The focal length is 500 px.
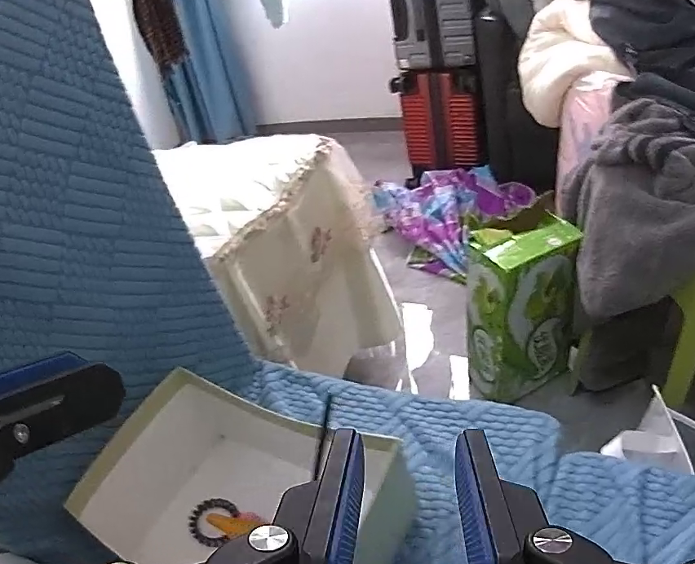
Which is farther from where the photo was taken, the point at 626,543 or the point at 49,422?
the point at 626,543

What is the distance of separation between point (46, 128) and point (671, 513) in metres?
0.612

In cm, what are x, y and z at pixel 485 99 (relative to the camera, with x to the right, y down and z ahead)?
(38.6, -53.0, 133.9)

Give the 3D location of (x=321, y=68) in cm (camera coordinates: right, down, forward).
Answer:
(-13.7, -99.8, 219.2)

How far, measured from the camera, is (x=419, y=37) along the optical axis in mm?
1361

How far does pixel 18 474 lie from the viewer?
0.321 metres

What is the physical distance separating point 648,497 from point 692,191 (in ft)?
1.267

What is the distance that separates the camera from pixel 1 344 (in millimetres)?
322

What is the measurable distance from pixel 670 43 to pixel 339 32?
1.643 meters

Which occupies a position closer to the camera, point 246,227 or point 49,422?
point 49,422

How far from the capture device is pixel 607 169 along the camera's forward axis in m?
0.652

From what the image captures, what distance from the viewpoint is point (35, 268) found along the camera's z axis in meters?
0.347

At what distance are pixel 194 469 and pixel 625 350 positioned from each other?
0.772 metres

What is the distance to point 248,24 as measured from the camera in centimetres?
214.1

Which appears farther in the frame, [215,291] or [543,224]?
[543,224]

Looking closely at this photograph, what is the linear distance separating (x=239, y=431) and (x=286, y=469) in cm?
5.9

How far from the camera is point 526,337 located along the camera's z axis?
83.4 centimetres

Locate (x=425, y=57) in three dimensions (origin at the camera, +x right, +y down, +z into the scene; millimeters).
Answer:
(220, -682, 1397)

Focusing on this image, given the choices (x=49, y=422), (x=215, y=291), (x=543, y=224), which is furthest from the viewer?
(x=543, y=224)

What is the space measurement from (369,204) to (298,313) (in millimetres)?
245

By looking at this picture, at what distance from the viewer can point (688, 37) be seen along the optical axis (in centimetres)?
64.8

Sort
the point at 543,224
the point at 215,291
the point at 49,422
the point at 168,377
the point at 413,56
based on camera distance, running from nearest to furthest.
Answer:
the point at 49,422 → the point at 168,377 → the point at 215,291 → the point at 543,224 → the point at 413,56

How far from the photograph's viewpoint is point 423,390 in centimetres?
104.2
